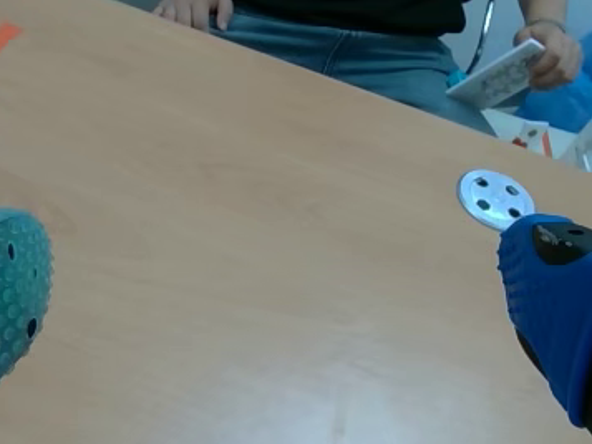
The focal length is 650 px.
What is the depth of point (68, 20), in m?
0.602
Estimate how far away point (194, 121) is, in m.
0.553
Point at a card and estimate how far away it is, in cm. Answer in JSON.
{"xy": [501, 80], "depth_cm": 89.6}
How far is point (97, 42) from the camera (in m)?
0.592
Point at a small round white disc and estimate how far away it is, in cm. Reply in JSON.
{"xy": [494, 199], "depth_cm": 58.3}
